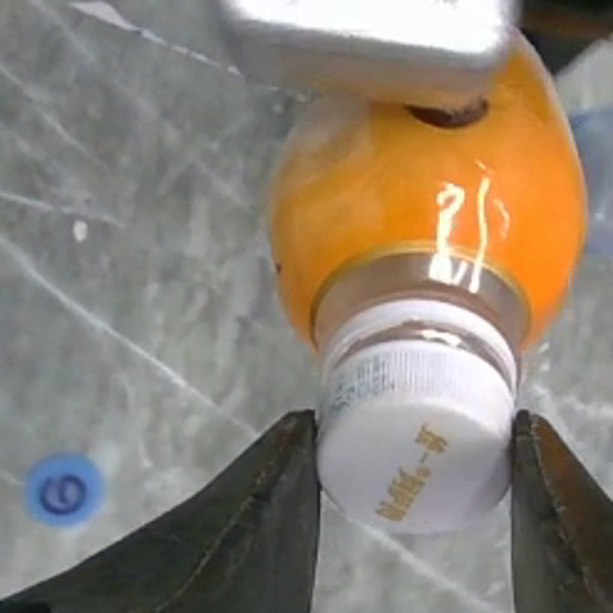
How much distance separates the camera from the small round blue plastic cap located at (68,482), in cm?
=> About 42 cm
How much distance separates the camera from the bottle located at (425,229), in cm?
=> About 16 cm
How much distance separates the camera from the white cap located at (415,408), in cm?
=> About 14 cm
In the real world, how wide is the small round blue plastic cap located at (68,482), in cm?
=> About 3 cm
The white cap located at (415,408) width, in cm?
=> About 3 cm
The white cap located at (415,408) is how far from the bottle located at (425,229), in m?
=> About 0.03 m
